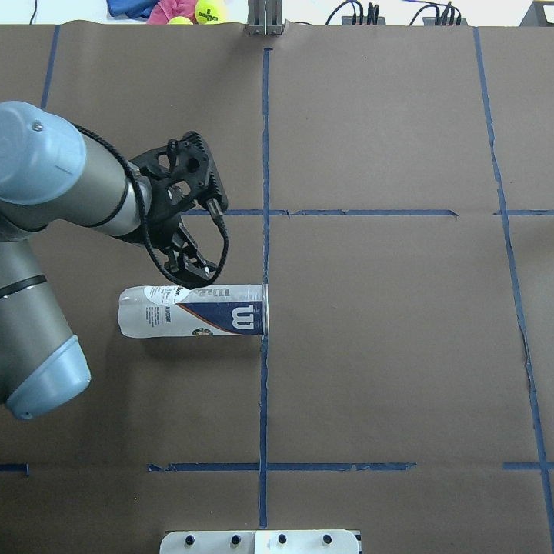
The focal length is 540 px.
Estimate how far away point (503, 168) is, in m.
0.930
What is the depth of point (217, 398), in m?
0.789
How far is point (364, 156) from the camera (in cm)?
93.7
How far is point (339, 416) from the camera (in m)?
0.784
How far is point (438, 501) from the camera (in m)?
0.741
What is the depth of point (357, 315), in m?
0.835
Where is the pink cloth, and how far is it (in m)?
(165, 10), 1.159 m
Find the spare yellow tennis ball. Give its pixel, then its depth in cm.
(207, 11), 112.0 cm
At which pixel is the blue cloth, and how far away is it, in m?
(118, 9), 1.174 m
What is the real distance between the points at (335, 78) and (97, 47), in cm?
45.6
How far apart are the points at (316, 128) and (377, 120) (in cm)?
11.1
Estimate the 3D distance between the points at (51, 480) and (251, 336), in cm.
34.3
